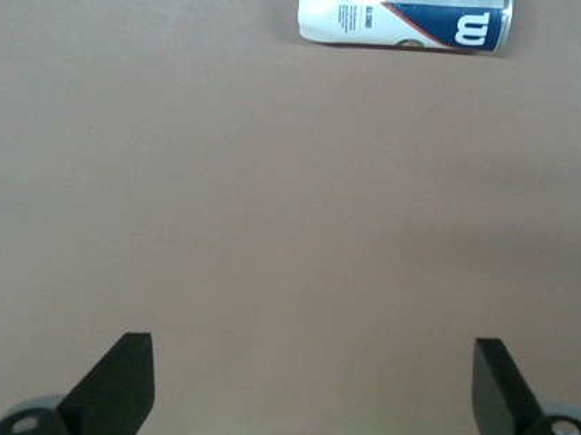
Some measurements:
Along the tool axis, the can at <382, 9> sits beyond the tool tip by 39.7 centimeters.
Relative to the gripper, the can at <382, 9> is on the right.
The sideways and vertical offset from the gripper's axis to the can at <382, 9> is 4.4 centimeters right and 18.2 centimeters up.
